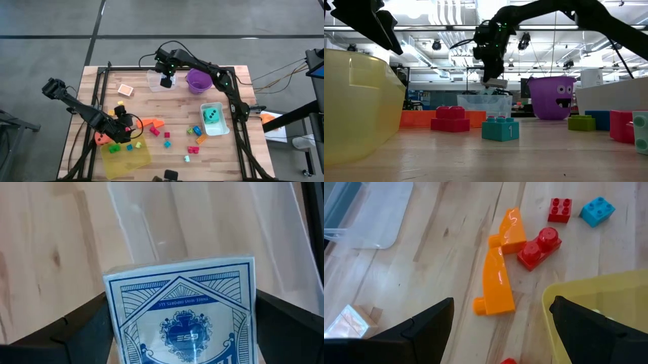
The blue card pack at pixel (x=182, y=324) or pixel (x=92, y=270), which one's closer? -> blue card pack at pixel (x=182, y=324)
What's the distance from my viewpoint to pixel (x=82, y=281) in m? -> 0.245
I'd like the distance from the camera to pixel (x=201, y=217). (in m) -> 0.230
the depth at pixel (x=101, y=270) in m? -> 0.242
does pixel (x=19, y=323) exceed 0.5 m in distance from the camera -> No.
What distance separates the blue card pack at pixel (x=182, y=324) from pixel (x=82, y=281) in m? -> 0.181
